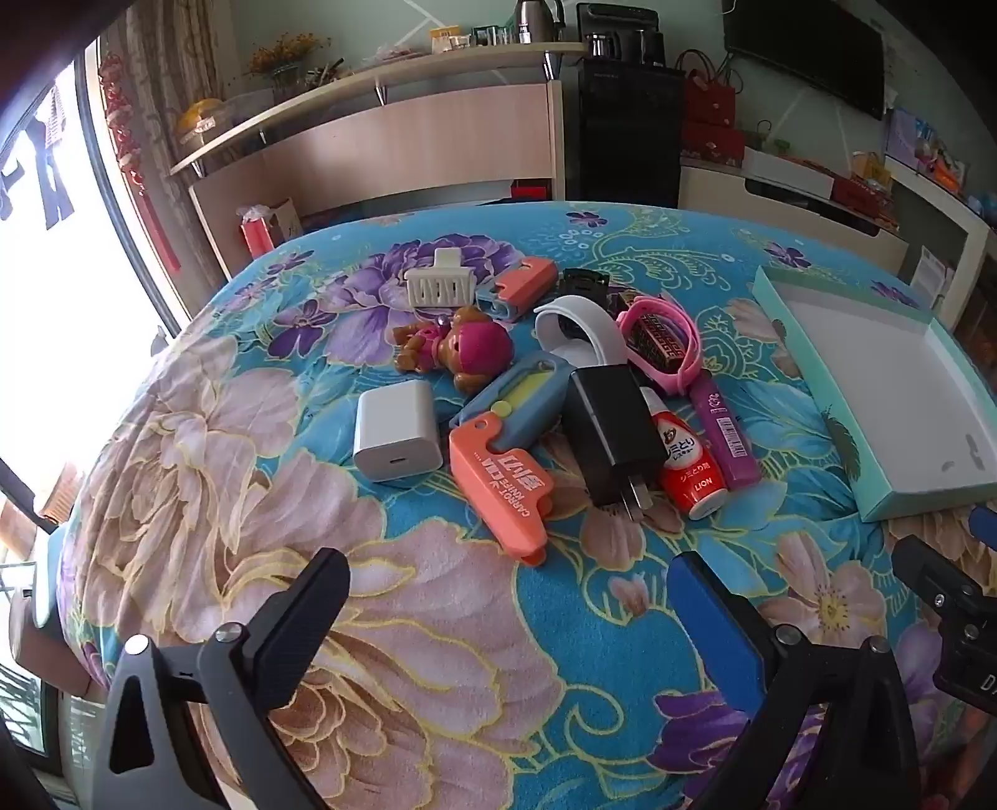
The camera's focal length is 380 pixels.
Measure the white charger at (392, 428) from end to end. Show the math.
Actual size ~ 4.8 cm
Edge pixels: (386, 386), (400, 477)
Size in the image = sqrt((400 - 386)**2 + (477 - 386)**2) = 92 px
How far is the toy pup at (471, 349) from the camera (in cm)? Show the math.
Actual size ~ 6.4 cm
Edge pixels: (401, 371), (510, 338)
Size in the image = sqrt((510 - 401)**2 + (371 - 338)**2) = 114 px
Depth = focal length * actual size / size in the image = 380 * 6.4 / 114 = 21.3 cm
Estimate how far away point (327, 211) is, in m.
1.325
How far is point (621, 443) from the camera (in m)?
0.147
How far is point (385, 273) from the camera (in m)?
0.330
